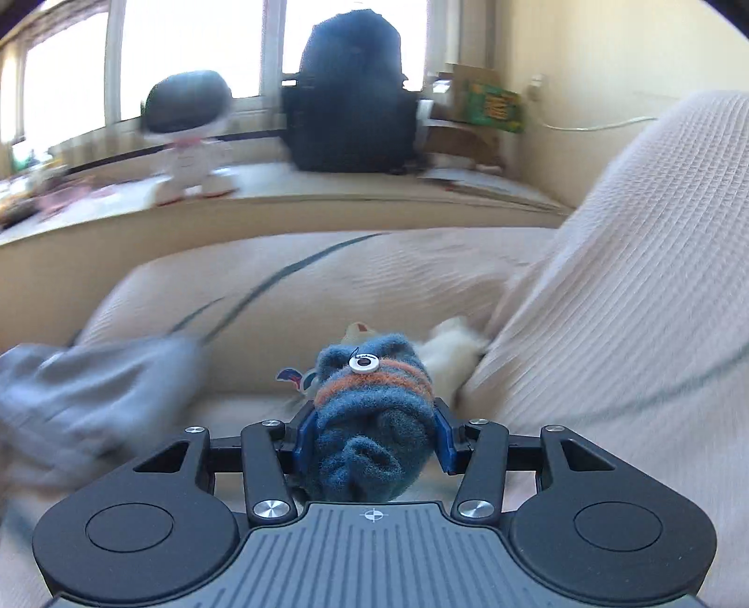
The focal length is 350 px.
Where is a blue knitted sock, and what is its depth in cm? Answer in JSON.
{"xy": [375, 419], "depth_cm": 10.8}
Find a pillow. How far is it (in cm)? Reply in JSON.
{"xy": [407, 281], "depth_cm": 42.0}
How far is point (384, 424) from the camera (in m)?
0.107
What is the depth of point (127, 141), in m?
0.871
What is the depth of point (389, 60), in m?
0.707
